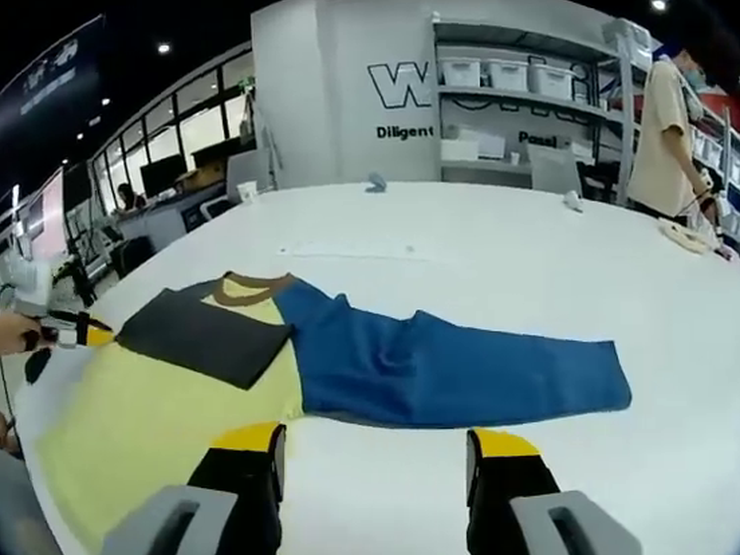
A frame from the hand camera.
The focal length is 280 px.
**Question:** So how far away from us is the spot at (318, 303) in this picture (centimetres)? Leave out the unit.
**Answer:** 33.4

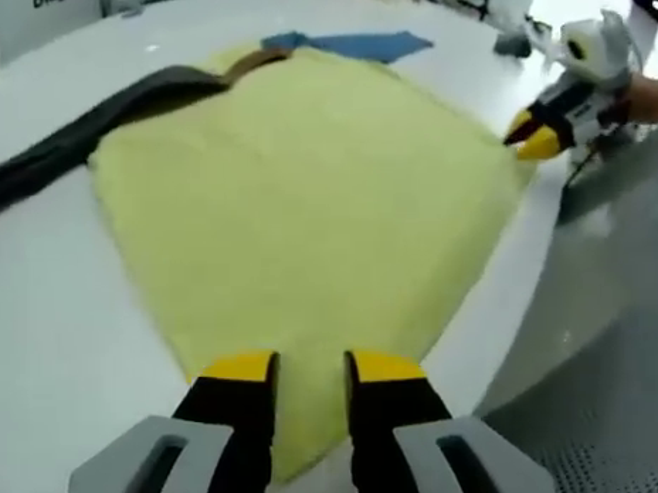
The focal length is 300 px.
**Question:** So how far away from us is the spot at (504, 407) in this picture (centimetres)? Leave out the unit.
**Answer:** 13.3

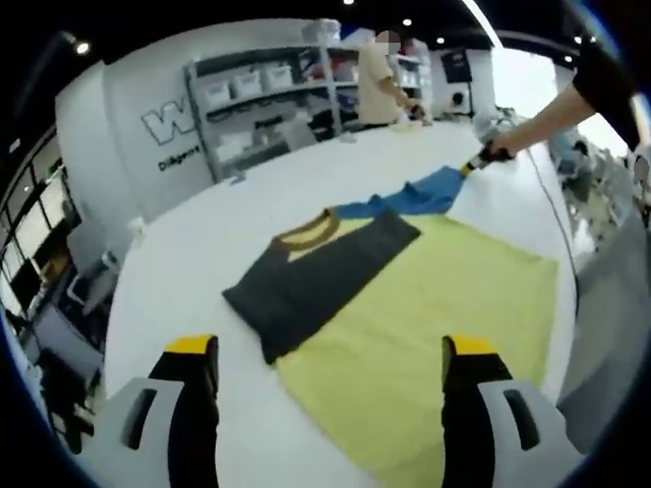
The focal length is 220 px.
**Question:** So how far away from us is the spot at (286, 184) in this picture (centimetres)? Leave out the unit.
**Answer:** 64.6

